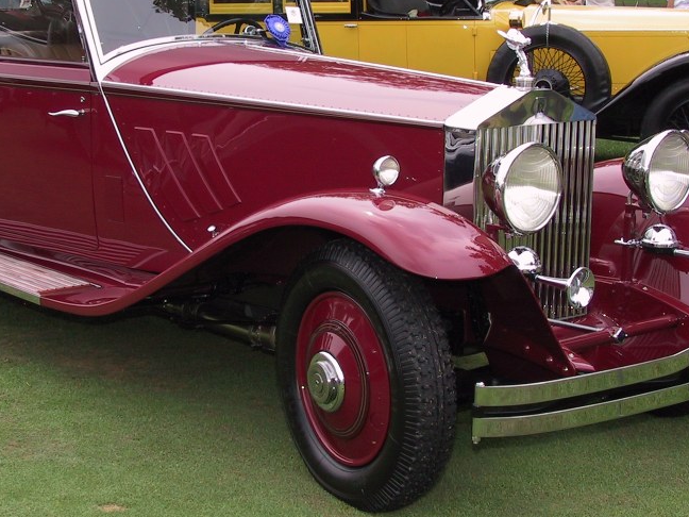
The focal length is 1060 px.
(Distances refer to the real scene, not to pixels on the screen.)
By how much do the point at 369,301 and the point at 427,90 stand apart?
91 centimetres

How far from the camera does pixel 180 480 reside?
3522 mm

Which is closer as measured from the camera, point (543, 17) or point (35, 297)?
point (35, 297)

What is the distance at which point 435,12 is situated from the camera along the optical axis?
9105 millimetres

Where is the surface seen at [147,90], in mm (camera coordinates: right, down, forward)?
(-774, -657, 4090)

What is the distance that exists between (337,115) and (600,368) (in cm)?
124

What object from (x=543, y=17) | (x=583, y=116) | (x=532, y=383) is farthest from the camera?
(x=543, y=17)

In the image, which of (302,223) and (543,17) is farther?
(543,17)

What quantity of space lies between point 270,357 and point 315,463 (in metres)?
1.47

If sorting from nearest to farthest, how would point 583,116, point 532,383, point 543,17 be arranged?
point 532,383 < point 583,116 < point 543,17

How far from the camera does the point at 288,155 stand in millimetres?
3812

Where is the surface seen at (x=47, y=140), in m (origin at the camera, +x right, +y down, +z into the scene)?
(-1.28, -0.50, 4.46)

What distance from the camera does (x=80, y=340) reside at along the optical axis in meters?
4.93

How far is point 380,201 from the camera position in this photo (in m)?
3.26

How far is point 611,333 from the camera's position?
11.9 feet

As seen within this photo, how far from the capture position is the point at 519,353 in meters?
3.36

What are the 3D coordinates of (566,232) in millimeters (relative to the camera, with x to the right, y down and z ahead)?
(790, -95, 3825)

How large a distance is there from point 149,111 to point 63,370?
1225 mm

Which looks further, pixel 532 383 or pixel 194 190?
pixel 194 190

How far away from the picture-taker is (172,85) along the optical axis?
4.05 meters

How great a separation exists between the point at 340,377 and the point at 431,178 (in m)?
0.72

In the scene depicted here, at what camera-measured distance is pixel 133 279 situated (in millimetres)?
4290

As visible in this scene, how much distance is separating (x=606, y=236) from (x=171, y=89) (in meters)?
1.76
